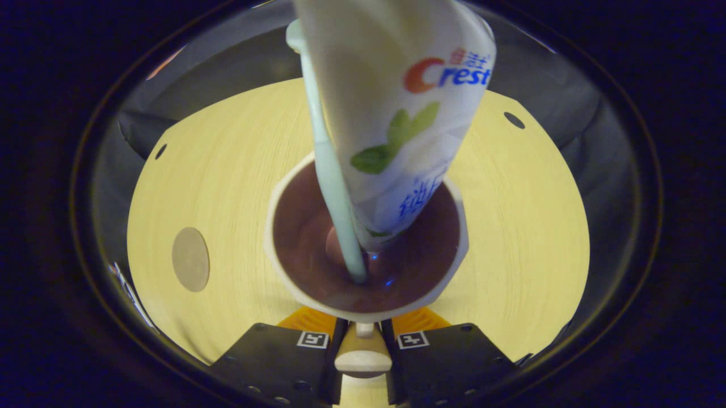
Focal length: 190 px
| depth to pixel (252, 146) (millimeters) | 200 |
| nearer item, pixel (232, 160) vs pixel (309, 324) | pixel (309, 324) |
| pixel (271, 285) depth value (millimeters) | 142 |
